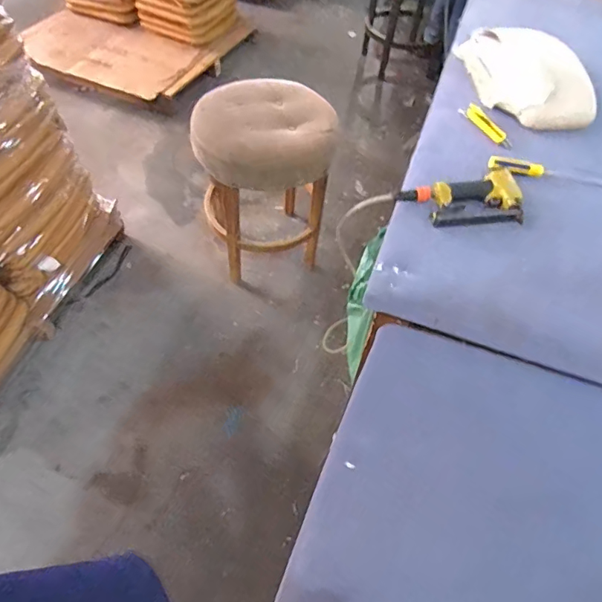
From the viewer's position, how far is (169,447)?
1.449 m

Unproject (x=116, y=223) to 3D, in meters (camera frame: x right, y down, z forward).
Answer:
(-0.685, -0.288, 1.775)

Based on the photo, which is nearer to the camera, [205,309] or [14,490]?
[14,490]

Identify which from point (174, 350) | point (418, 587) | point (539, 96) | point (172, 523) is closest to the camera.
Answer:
point (418, 587)

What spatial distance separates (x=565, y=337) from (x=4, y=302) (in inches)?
57.56

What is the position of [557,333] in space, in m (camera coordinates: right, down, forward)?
(0.430, 0.054, 0.804)

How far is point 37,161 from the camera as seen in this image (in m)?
1.392

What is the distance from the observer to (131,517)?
1.300 metres

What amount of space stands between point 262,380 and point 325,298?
0.432 m

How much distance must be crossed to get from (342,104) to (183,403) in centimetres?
195.7

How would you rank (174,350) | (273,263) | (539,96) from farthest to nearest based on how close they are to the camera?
(273,263), (174,350), (539,96)

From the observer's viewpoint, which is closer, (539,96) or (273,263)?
(539,96)

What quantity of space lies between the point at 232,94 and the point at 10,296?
0.911 m

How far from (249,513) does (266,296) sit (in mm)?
769

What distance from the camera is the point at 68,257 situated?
164.7cm

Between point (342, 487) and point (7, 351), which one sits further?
point (7, 351)

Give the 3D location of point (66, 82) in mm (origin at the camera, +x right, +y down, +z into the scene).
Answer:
(-1161, -1084, 2370)

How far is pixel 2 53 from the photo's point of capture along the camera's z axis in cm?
123.5

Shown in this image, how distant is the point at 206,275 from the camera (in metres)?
1.805

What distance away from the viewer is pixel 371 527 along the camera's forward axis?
25.89 inches

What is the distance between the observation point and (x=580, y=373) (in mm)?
782

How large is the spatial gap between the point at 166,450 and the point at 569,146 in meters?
1.365

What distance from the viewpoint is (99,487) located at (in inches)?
53.80
